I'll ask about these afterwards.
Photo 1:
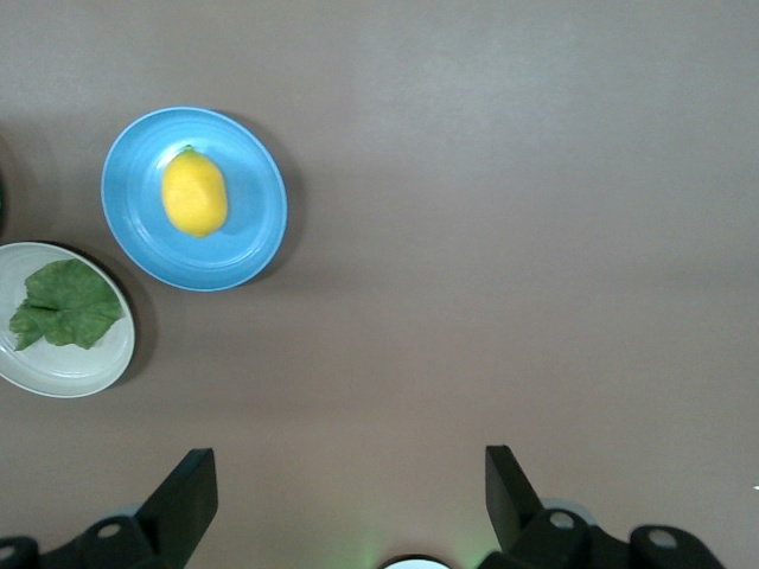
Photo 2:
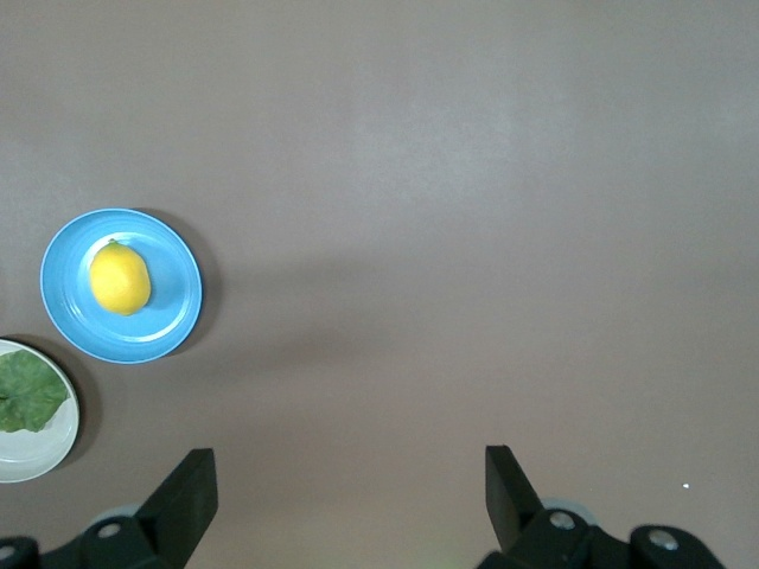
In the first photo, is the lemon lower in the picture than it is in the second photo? no
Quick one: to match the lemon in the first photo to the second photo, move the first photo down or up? down
